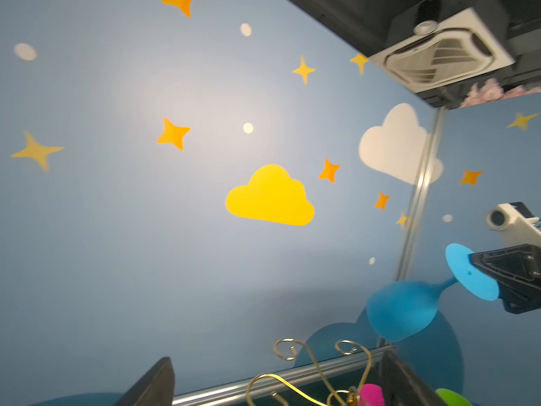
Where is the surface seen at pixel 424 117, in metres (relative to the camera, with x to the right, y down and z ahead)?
(0.525, -0.264, 0.830)

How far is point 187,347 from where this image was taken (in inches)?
20.24

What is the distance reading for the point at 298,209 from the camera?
24.42 inches

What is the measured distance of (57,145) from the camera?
1.258ft

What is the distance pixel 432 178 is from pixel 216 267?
2.587 ft

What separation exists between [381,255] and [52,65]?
0.915 metres

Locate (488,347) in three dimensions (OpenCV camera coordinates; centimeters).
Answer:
(62.6, 38.5, 62.5)

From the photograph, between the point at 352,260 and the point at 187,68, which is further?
the point at 352,260

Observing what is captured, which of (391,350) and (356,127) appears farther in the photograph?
(391,350)

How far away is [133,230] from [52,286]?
14.7 cm

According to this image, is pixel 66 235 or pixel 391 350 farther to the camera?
pixel 391 350

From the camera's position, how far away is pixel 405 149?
2.639 feet

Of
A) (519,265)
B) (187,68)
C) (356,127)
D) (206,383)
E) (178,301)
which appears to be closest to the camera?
(519,265)

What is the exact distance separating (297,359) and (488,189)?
74.5 centimetres

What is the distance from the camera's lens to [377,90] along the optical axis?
2.314 feet

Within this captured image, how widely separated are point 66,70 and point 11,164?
0.493 feet

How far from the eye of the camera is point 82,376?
0.420 m

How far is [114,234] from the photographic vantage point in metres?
0.428

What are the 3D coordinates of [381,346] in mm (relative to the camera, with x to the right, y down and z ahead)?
(438, 531, 873)

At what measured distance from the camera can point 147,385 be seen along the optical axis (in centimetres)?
7.1

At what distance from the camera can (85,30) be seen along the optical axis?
391 millimetres

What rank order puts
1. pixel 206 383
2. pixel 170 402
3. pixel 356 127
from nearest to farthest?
pixel 170 402 → pixel 206 383 → pixel 356 127

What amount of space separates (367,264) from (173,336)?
2.048ft
